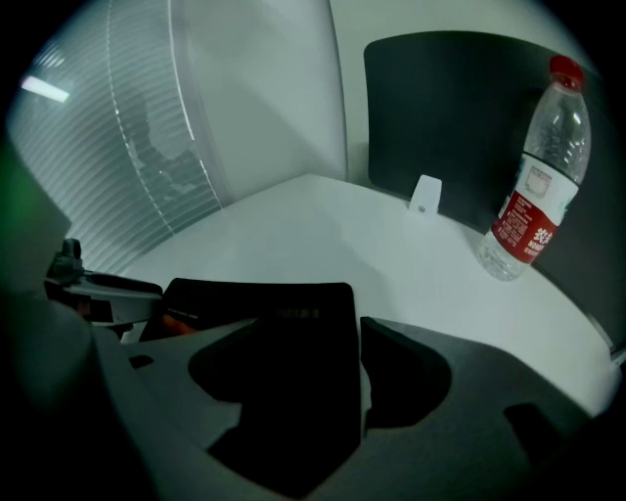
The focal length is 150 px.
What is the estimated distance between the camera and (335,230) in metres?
0.198

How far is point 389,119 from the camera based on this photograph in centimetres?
15.9

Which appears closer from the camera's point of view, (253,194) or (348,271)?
(348,271)

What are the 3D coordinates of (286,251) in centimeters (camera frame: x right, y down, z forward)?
(-3.6, 0.5, 18.3)

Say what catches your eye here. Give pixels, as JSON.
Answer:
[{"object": "red-capped water bottle", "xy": [532, 185]}, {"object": "dark panel", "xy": [440, 109]}]

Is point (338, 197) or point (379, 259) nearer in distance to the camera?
point (379, 259)

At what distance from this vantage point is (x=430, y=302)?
0.350 ft

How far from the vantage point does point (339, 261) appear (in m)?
0.159

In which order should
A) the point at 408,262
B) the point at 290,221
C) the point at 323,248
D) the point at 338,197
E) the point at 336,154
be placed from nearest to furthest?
1. the point at 408,262
2. the point at 323,248
3. the point at 290,221
4. the point at 338,197
5. the point at 336,154

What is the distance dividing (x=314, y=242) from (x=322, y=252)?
0.023 meters

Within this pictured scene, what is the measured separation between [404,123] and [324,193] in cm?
18.9

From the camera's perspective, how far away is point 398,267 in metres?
0.140

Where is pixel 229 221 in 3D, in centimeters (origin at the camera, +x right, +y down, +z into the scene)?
(-17.0, -5.2, 26.9)

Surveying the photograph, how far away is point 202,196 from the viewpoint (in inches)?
12.45

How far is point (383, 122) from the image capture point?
169 mm

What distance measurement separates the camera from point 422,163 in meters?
0.164

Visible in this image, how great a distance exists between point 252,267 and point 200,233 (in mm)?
189

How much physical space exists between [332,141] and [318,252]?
45.7cm
